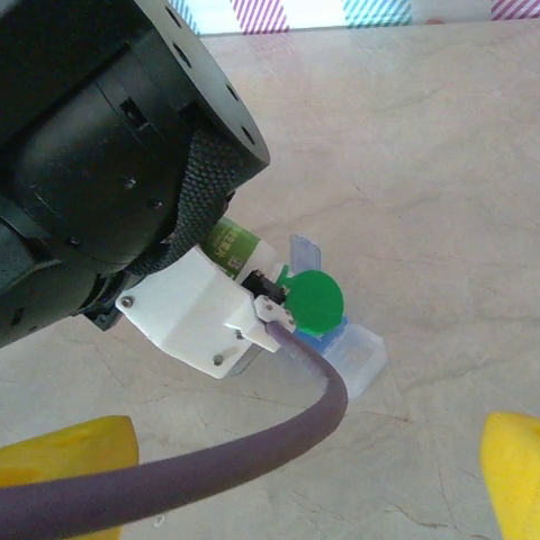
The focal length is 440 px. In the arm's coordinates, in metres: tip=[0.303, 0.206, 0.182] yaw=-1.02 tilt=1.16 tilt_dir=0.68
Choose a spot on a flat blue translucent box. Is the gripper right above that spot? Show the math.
Flat blue translucent box: pixel (357, 360)
Going straight down, the gripper lands: below the image
Gap right in the image: about -0.015 m
Gap up in the image: about 0.104 m
Image right, in the arm's axes = (cos(yaw), sin(yaw)) = (cos(-1.02), sin(-1.02)) = (0.523, -0.852)
Image up, in the arm's axes = (-sin(yaw), cos(yaw)) = (0.852, 0.523)
Move = gap right * image right + gap up * image up = -0.015 * (0.523, -0.852) + 0.104 * (0.852, 0.523) = (0.081, 0.067) m
New position = tip + move = (0.303, 0.206) + (0.081, 0.067) = (0.384, 0.273) m
Length of the move = sqrt(0.081^2 + 0.067^2) = 0.105 m
Lined up (within 0.02 m)? 0.105 >= 0.02, so no
